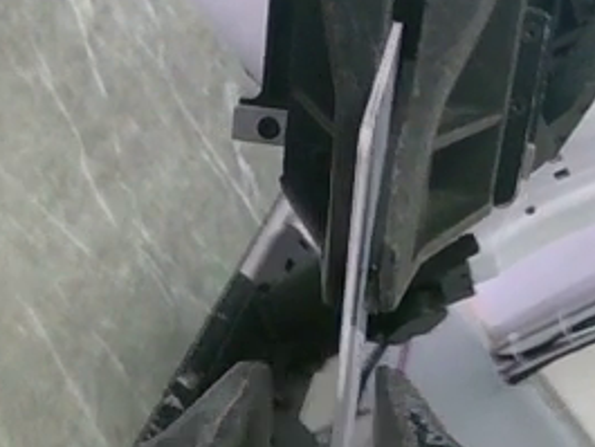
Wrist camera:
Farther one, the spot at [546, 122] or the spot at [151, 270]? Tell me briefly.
The spot at [151, 270] is deeper.
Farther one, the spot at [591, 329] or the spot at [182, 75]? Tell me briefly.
The spot at [591, 329] is deeper.
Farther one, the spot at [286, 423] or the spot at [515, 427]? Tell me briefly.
The spot at [515, 427] is deeper.
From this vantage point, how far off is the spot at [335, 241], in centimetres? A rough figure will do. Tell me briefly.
It's about 17 cm away.
